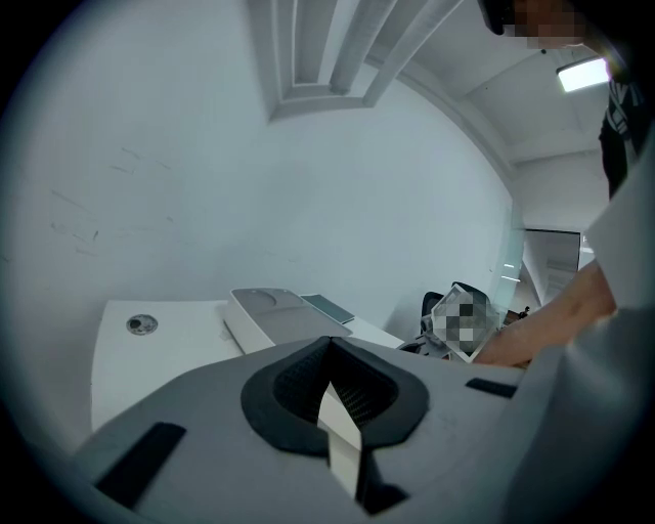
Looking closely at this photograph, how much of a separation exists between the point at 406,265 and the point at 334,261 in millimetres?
491

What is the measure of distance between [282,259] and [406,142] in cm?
111.8

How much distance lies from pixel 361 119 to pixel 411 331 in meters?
1.519

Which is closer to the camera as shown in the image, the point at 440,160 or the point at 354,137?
the point at 354,137

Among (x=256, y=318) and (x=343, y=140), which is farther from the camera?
(x=343, y=140)

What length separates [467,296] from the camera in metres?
0.144

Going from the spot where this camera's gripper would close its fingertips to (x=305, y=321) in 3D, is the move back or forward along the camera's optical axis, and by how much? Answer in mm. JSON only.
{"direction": "forward", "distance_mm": 217}

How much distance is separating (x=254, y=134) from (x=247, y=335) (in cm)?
88.5

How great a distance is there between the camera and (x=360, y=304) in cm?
91.5

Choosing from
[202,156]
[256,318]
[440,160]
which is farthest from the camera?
[440,160]

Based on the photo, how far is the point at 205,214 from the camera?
509 millimetres

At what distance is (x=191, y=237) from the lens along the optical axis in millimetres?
467

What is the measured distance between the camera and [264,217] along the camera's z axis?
75.1cm

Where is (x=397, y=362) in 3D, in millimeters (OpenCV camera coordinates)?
(34, 50, 64)

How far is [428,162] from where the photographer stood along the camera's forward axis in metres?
0.883

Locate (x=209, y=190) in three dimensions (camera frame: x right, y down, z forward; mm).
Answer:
(-463, -275, 480)

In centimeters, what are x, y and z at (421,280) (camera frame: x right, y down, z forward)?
(65.0, 13.7, 98.9)

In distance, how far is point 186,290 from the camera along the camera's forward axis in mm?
497

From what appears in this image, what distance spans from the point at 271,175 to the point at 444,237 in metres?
1.222

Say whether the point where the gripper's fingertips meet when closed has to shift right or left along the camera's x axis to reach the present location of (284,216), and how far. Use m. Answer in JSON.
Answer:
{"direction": "left", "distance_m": 0.241}

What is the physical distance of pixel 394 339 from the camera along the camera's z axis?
1.928ft

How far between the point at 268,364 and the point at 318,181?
86.2 centimetres

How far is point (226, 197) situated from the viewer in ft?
2.042

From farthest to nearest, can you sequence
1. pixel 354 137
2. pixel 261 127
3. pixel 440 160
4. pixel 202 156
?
pixel 440 160 > pixel 354 137 > pixel 261 127 > pixel 202 156

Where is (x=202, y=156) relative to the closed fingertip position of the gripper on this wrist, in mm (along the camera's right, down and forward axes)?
(-421, -399, 250)

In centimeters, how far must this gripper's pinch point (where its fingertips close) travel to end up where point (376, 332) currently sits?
58.5

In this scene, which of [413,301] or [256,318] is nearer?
[256,318]
